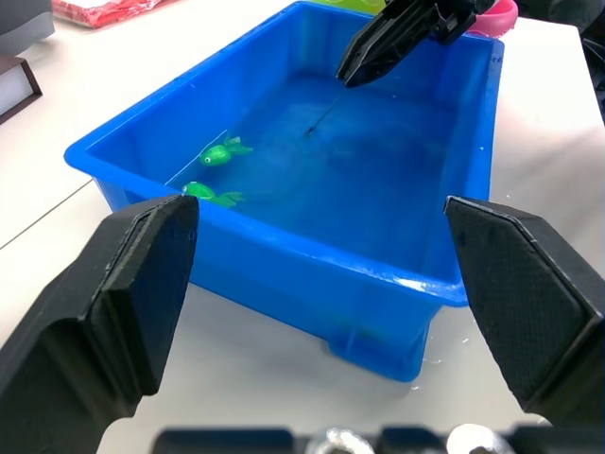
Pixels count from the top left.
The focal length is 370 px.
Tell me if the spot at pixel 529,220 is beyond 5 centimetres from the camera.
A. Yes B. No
A.
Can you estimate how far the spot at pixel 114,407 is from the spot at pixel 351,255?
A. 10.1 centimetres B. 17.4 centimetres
A.
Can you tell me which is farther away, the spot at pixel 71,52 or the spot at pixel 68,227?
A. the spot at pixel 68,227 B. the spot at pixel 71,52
B.
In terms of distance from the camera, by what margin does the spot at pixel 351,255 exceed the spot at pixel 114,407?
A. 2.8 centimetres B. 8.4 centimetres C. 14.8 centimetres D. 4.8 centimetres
B.
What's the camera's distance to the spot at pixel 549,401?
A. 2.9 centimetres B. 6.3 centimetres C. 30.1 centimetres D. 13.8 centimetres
B.
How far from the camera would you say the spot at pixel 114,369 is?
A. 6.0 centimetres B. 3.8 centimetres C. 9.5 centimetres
A.
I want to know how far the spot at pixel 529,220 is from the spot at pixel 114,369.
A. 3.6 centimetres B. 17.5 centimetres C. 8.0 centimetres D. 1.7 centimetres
C.
